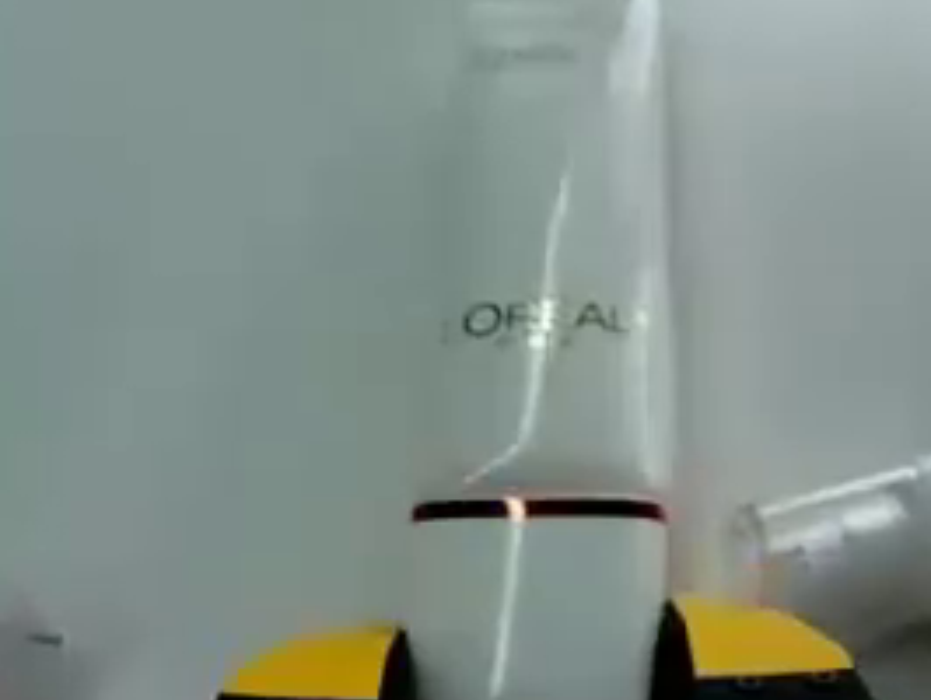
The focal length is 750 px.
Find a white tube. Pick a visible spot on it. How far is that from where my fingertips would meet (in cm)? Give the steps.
Where the fingertips would meet: pixel (516, 562), depth ≈ 12.4 cm
White tube: pixel (537, 593), depth ≈ 9.9 cm
Forward = object depth − fingertip depth = 9.9 − 12.4 = -2.5 cm
Right of the fingertips ≈ 0.3 cm
Down from the fingertips ≈ -0.5 cm
Total distance = √(forward² + right² + down²) = √((-2.5)² + 0.3² + (-0.5)²) = 2.6 cm
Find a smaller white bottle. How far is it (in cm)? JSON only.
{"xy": [887, 554], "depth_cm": 10.1}
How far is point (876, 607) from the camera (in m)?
0.104
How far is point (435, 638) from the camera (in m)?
0.100
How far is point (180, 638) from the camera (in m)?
0.122
